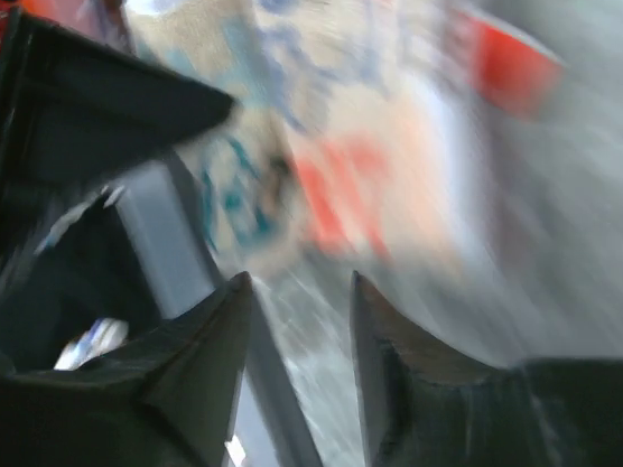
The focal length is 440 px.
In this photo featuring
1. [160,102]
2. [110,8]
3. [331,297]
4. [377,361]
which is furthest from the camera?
[110,8]

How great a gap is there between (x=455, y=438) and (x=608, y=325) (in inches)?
3.53

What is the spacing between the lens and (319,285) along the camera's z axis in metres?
0.24

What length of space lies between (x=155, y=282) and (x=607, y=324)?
29.99 inches

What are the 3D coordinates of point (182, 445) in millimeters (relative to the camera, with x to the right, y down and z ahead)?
(-22, 36, 74)

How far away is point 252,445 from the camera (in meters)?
0.54

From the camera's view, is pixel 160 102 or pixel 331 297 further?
pixel 331 297

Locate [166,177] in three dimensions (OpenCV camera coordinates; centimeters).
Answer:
(-14.1, -5.4, 42.7)

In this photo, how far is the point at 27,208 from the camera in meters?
0.16

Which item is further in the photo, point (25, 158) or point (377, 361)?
point (25, 158)

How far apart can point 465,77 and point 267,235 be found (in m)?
0.10

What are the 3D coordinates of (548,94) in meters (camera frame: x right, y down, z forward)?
(0.056, -0.033, 0.103)

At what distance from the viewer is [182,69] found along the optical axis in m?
0.17

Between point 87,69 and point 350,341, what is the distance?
175 millimetres

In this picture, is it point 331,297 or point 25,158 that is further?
point 331,297

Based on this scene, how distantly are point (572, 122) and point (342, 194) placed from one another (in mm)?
82

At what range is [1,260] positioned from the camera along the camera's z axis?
0.15 m

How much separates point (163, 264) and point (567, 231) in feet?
1.94

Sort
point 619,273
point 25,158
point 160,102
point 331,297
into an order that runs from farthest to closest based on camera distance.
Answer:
point 331,297
point 160,102
point 25,158
point 619,273

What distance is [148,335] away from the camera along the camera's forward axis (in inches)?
3.71

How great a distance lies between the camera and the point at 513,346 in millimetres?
140

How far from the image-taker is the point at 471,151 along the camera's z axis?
0.12 metres

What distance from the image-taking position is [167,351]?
0.272 feet
